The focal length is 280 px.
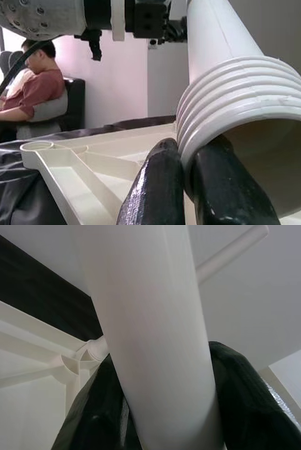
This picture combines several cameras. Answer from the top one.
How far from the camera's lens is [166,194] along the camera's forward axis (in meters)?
0.064

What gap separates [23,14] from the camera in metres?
0.231

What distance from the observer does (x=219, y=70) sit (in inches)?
3.75

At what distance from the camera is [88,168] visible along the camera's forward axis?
426 mm

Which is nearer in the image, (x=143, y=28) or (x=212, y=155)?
(x=212, y=155)

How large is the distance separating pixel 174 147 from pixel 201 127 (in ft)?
0.038

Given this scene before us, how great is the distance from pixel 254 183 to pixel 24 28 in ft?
0.760

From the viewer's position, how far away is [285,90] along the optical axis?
0.081 metres

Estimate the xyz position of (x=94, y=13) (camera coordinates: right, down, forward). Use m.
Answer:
(-0.046, -0.083, 0.243)

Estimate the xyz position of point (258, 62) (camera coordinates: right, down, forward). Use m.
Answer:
(0.037, -0.017, 0.095)

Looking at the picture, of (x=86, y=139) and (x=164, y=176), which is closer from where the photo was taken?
(x=164, y=176)

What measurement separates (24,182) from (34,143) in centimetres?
8.2

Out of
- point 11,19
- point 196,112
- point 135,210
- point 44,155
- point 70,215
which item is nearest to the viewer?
point 135,210

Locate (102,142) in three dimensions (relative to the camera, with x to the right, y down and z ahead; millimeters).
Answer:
(-91, 57, 538)

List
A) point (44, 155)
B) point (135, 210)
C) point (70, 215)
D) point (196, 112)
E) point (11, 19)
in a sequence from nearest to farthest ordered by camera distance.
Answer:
point (135, 210) → point (196, 112) → point (11, 19) → point (70, 215) → point (44, 155)

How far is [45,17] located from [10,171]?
0.340 meters

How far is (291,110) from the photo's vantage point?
0.074m

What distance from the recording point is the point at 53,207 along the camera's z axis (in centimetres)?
37.8

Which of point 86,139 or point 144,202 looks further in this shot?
point 86,139

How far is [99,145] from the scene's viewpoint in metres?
0.531

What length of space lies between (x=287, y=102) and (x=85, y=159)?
0.453 metres

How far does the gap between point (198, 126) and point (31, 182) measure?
0.420 metres

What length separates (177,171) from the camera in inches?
2.85
